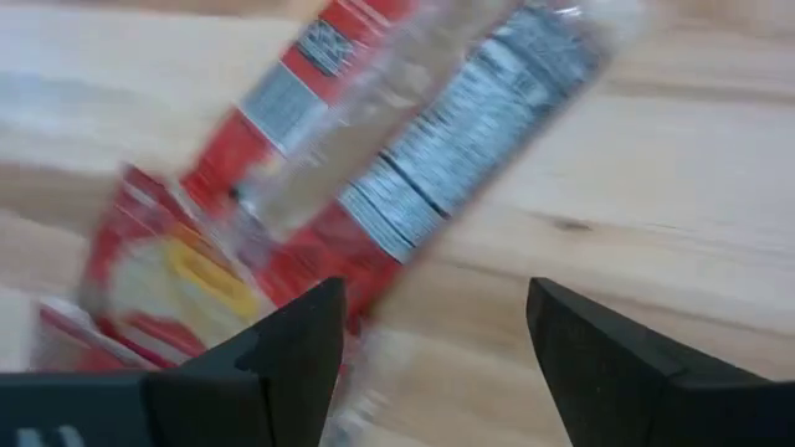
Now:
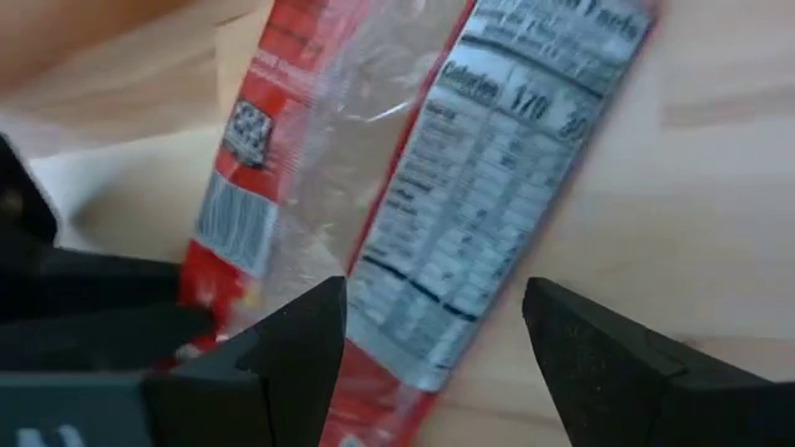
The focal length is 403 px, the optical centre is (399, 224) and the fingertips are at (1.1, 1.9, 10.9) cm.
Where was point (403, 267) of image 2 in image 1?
[408, 170]
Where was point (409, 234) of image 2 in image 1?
[421, 148]
